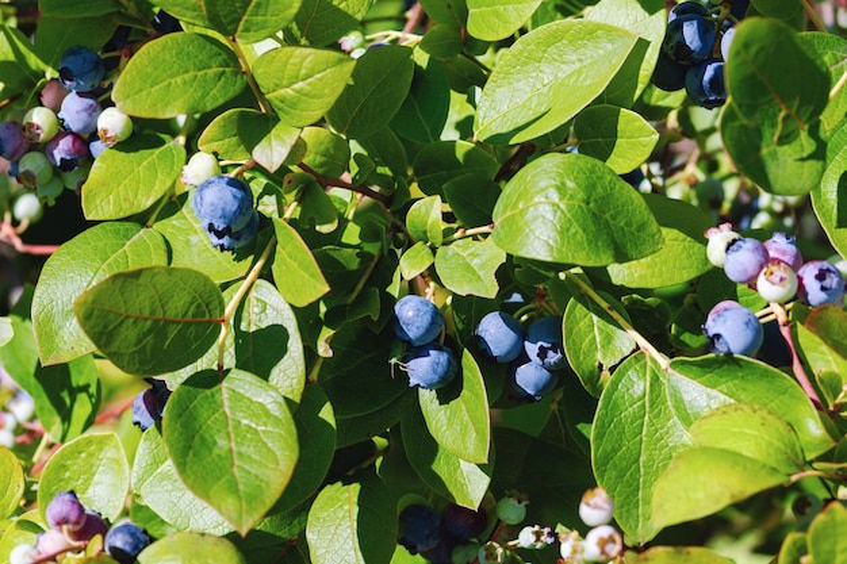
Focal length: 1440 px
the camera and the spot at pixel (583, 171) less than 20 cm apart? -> No.
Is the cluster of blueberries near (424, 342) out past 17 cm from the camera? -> Yes.
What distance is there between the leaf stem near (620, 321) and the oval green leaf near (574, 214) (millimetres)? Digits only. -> 45
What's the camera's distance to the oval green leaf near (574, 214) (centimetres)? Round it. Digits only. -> 35
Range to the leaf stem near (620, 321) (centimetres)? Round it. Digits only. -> 39
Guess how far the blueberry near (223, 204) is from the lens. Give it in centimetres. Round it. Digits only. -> 37
